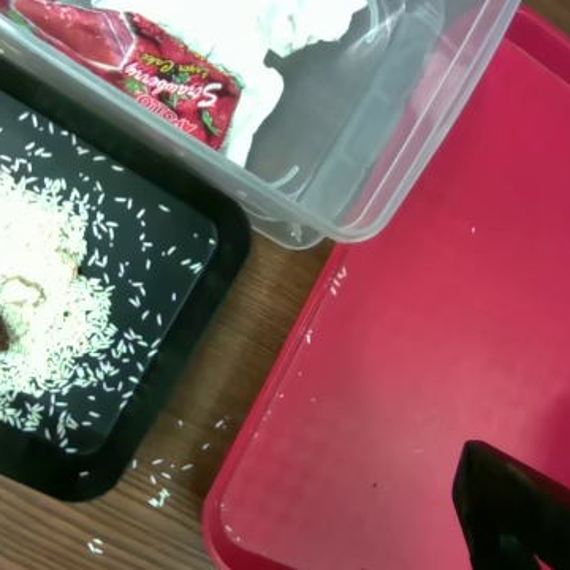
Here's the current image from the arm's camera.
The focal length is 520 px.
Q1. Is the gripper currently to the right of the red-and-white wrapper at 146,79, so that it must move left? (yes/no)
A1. yes

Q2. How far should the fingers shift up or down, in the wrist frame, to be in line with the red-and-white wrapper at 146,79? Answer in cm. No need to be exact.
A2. up by 5 centimeters

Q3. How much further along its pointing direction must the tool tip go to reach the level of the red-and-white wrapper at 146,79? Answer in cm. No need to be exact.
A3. approx. 22 centimeters

